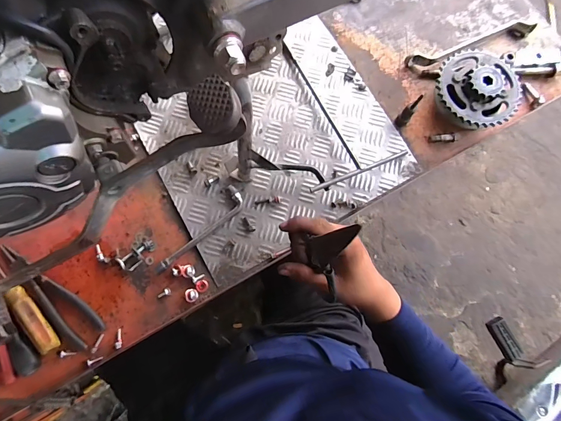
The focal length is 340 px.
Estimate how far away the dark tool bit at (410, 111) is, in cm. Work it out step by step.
Opposite edges: (423, 94), (396, 128)
True size ≈ 7.3 cm
Size in pixels = √((423 - 396)² + (128 - 94)²) = 43 px
Distance from the camera = focal length · true size / size in pixels = 340 · 7.3 / 43 = 57.7 cm
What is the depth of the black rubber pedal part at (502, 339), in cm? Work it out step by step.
Opposite edges: (492, 318), (516, 359)
True size ≈ 11.5 cm
Size in pixels = √((516 - 492)² + (359 - 318)²) = 48 px
Distance from the camera = focal length · true size / size in pixels = 340 · 11.5 / 48 = 81.5 cm
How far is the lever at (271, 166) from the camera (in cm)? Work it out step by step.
Opposite edges: (249, 158), (324, 178)
True size ≈ 12.5 cm
Size in pixels = √((324 - 249)² + (178 - 158)²) = 78 px
Distance from the camera = focal length · true size / size in pixels = 340 · 12.5 / 78 = 54.5 cm
